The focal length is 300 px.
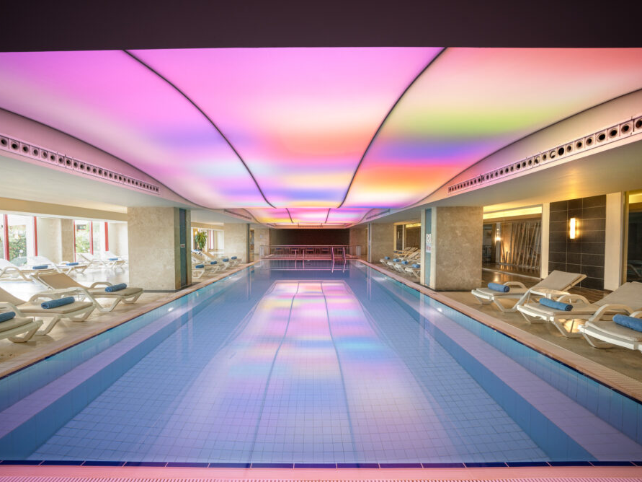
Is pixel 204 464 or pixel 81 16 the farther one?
pixel 204 464

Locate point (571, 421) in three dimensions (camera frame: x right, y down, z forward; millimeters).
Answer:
(2170, 1573, 2666)

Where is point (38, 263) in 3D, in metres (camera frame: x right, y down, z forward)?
(-12.77, 0.99, 12.99)

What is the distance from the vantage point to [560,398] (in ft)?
9.86

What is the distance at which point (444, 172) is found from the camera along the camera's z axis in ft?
20.0

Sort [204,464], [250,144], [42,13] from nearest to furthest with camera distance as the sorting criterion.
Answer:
1. [42,13]
2. [204,464]
3. [250,144]

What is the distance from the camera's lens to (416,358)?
396cm

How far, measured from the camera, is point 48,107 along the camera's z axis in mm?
3213

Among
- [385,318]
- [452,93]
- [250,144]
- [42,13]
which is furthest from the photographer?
[385,318]

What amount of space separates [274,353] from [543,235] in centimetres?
1119

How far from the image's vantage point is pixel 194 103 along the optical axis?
10.7ft

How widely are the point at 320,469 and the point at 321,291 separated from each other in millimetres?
6560

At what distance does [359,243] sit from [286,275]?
42.5 ft

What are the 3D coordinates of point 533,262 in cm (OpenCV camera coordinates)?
(993, 100, 1430)

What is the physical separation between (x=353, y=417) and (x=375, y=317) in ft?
11.0

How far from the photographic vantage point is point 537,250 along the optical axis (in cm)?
1392

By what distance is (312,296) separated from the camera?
7.93 metres

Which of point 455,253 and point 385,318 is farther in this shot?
point 455,253

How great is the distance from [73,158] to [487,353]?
20.9 feet

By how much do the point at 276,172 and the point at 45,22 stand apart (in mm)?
4704

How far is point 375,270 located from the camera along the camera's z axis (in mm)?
13627

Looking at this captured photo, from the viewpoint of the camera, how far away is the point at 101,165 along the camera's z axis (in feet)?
15.2

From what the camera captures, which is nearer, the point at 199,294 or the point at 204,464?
the point at 204,464
